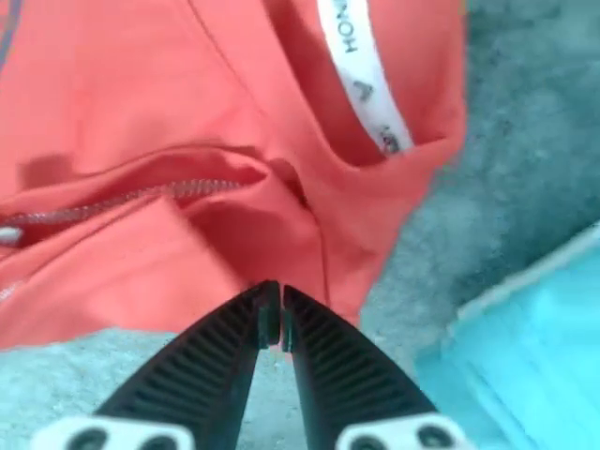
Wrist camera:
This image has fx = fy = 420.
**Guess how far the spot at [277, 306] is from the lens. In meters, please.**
approximately 0.122 meters

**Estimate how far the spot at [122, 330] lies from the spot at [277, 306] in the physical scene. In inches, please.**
approximately 3.8 inches

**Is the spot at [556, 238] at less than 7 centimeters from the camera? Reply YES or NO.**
NO

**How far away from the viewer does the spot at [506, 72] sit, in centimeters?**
approximately 11.0 centimeters

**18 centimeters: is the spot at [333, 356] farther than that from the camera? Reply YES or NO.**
NO

